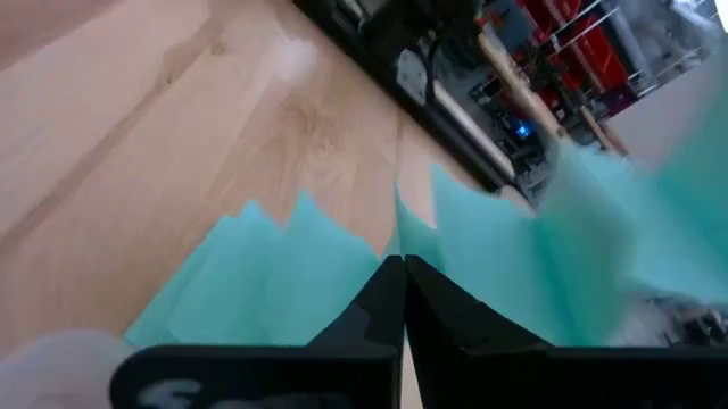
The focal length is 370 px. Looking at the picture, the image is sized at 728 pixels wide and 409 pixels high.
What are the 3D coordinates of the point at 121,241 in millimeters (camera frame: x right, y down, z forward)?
(-102, 15, 152)

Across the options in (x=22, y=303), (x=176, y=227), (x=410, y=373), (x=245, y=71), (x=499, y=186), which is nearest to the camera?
(x=22, y=303)

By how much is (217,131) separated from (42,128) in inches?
3.27

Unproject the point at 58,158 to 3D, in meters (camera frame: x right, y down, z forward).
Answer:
(-0.126, -0.020, 0.150)

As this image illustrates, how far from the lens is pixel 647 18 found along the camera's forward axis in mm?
3836

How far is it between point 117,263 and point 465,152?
0.43 metres

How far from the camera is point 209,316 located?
16.3 centimetres

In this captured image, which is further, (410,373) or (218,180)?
(410,373)

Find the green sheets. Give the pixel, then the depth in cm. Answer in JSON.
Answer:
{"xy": [273, 297], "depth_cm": 19.1}

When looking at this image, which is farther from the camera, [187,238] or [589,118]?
[589,118]

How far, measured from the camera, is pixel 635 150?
1.165ft

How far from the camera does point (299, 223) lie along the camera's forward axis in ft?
0.76

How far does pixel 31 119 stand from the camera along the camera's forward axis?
149mm

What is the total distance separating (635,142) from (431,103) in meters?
0.22

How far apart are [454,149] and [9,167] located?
0.43m

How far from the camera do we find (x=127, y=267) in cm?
14.9

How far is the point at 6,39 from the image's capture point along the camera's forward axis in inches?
6.22

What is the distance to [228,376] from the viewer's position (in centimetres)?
3.5
